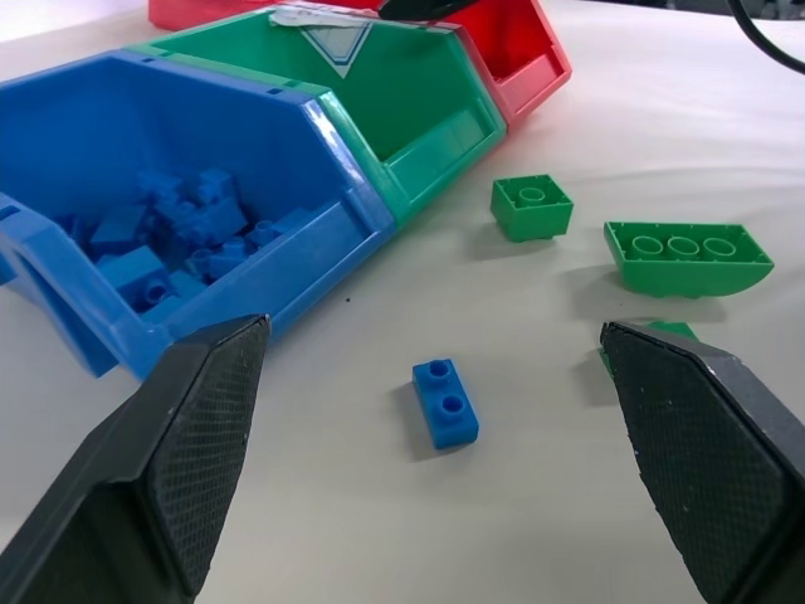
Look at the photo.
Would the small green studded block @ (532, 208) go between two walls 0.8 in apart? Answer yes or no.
No.
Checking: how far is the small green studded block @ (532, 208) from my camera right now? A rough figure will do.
25 cm.
